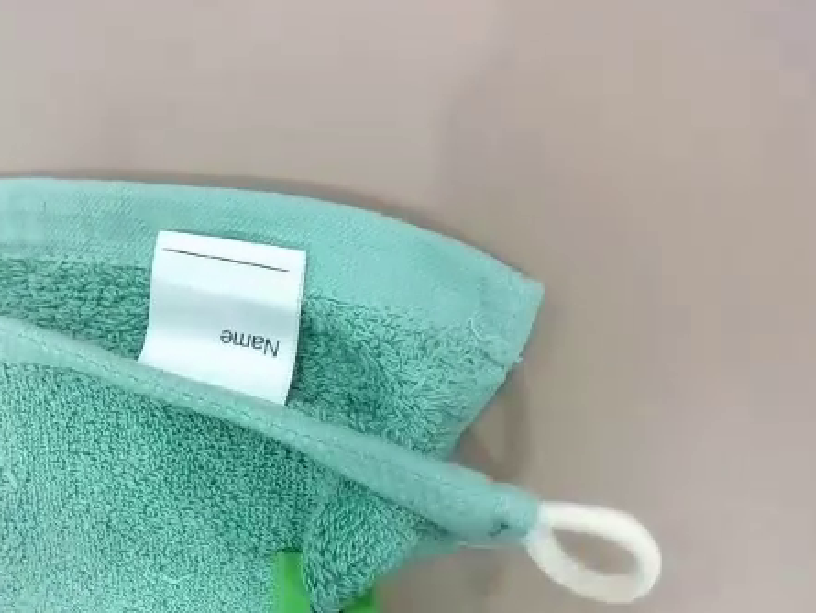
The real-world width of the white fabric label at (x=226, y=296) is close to 0.031 m.
